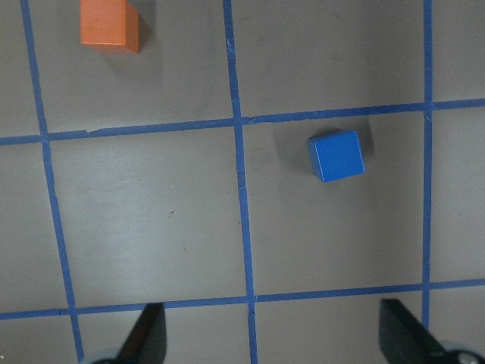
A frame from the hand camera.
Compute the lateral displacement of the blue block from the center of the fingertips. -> 9.1 cm right
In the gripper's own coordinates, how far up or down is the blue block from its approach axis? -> 6.1 cm up
